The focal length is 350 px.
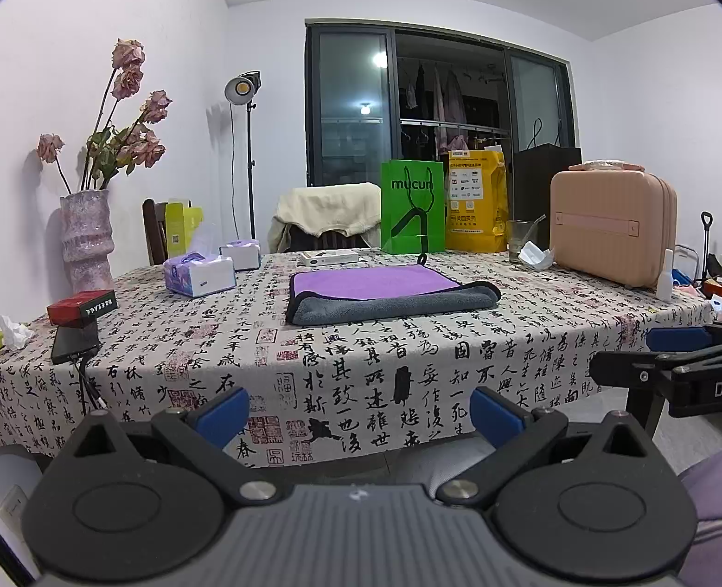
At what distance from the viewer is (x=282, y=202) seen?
170.8 centimetres

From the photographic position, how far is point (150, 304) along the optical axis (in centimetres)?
54.4

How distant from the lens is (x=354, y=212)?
70.26 inches

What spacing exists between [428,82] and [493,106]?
97.7 cm

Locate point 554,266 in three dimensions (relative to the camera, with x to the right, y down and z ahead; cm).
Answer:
(48.4, -7.0, 77.0)

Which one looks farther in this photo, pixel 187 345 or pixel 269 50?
pixel 269 50

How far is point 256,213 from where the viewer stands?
83.08 inches

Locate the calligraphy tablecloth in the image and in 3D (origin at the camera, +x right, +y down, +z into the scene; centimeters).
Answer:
[408, 366], at (4.9, 7.4, 34.9)

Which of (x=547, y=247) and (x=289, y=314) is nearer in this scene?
(x=289, y=314)

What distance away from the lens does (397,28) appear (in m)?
2.094

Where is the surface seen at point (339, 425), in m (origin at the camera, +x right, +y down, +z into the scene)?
(-0.023, 0.140, 0.350)

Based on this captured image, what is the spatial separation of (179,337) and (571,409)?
1.755 feet

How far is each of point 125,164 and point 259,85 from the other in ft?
5.249

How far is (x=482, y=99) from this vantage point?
358.6 centimetres

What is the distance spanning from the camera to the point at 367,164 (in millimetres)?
2455

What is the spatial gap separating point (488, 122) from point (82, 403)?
4.458 metres

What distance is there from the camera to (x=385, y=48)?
2160 mm

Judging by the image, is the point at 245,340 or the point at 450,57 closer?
the point at 245,340
